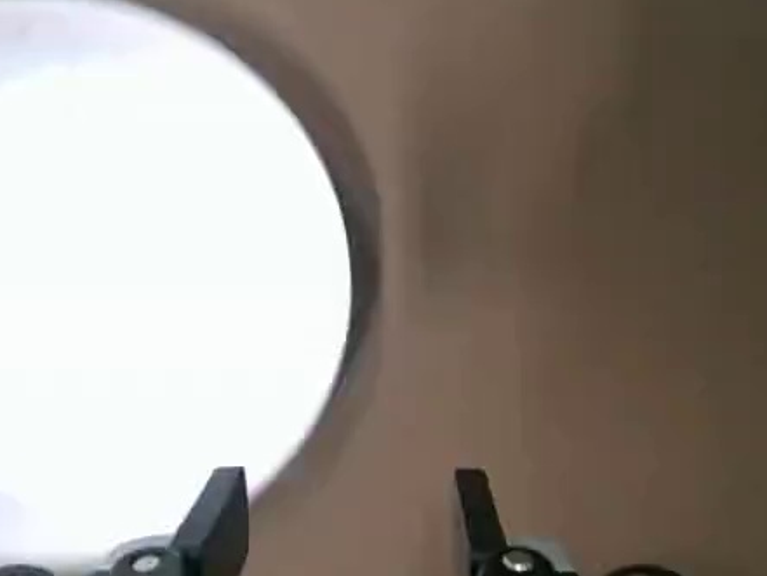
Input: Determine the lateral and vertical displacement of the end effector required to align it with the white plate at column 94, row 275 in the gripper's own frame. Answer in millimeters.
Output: left by 94 mm and up by 40 mm
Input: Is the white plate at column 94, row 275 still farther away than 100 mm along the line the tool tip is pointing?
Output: nope
